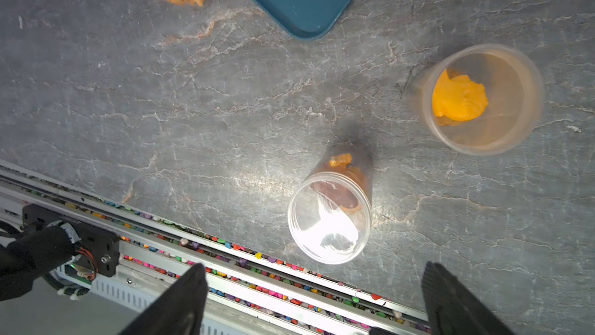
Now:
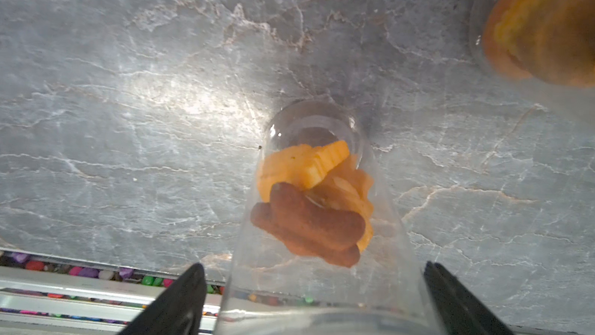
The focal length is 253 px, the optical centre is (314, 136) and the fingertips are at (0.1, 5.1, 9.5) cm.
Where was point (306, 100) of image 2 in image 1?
[339, 144]
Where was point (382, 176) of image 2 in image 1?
[384, 187]
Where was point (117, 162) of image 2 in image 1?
[256, 179]
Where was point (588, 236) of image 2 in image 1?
[566, 244]
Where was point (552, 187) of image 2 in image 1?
[506, 196]
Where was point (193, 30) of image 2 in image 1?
[293, 118]
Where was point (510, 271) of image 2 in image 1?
[511, 278]
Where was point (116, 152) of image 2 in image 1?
[256, 174]
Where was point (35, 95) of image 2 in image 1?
[232, 148]
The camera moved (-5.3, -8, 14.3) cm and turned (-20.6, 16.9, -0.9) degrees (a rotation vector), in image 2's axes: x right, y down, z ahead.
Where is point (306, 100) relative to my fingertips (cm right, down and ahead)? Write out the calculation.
Same point in image 1: (339, 144)
Lens distortion: small
Without the rotation = (339, 144) rotated by (20.6, -16.9, 0.9) degrees = (263, 48)
Shift in y = 48 - 100 = -52 px
Pixels from centre = 48 - 136 = -88 px
Depth = (focal length · move down - pixels from centre · move ahead) / shift = (253 · (-8) - (-88) · 14.3) / (-52) = (-2024 - (-1258.4)) / (-52) = -765.6 / (-52) = 14.7 cm
Right of the camera ≈ -0.4 cm
Down from the camera ≈ -1.9 cm
From the fingertips = (right, down, depth) - fingertips = (-0.4, -1.9, 14.7) - (0.1, 5.1, 9.5) = (-0.5, -7.0, 5.2) cm
Between the fingers? no
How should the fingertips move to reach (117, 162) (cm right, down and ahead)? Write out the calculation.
Same point in image 1: (256, 179)
Lens distortion: small
Without the rotation = (256, 179) rotated by (20.6, -16.9, 0.9) degrees = (168, 84)
Shift in y = 84 - 162 = -78 px
Pixels from centre = 84 - 136 = -52 px
Depth = (focal length · move down - pixels from centre · move ahead) / shift = (253 · (-8) - (-52) · 14.3) / (-78) = (-2024 - (-743.6)) / (-78) = -1280.4 / (-78) = 16.4 cm
Right of the camera = (x - centre x) · depth / focal length = (117 - 314) · 16.4 / 253 = -12.8 cm
Down from the camera = (y - centre y) · depth / focal length = (162 - 136) · 16.4 / 253 = 1.7 cm
From the fingertips = (right, down, depth) - fingertips = (-12.8, 1.7, 16.4) - (0.1, 5.1, 9.5) = (-12.9, -3.4, 6.9) cm
Between the fingers? no
